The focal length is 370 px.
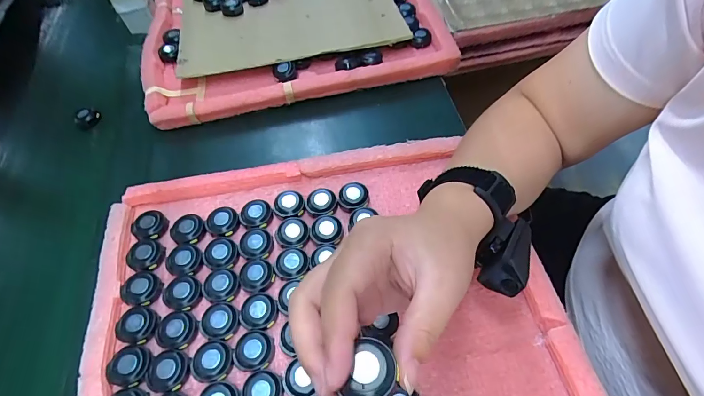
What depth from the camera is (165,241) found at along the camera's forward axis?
355mm

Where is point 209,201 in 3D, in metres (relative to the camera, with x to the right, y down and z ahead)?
(-0.144, 0.003, 0.381)

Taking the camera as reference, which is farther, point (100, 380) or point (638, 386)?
point (638, 386)

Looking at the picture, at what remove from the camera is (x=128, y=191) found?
37.4 centimetres

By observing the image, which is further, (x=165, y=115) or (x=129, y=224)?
(x=165, y=115)

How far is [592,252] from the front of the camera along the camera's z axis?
1.300 feet

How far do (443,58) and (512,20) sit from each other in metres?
0.184

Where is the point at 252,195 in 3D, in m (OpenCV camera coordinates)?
(-0.100, -0.002, 0.377)

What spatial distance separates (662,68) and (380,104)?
0.908ft

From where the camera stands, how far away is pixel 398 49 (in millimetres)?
484

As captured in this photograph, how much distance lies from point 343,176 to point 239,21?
295 millimetres

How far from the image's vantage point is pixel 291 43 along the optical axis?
0.556 m

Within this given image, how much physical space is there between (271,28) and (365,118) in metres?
0.212

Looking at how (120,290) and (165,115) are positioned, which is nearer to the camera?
(120,290)

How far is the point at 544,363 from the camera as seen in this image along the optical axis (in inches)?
11.30

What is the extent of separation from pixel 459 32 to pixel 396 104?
187mm

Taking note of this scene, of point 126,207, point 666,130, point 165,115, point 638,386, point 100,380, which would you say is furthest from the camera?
point 165,115

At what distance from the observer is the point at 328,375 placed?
15.9 centimetres

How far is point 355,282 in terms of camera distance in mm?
178

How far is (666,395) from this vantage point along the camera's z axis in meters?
0.304

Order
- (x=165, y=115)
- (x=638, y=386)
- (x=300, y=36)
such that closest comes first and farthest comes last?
(x=638, y=386)
(x=165, y=115)
(x=300, y=36)

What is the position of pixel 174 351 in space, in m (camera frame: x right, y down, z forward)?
(-0.138, 0.119, 0.291)

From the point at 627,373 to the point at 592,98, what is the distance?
23.5 centimetres
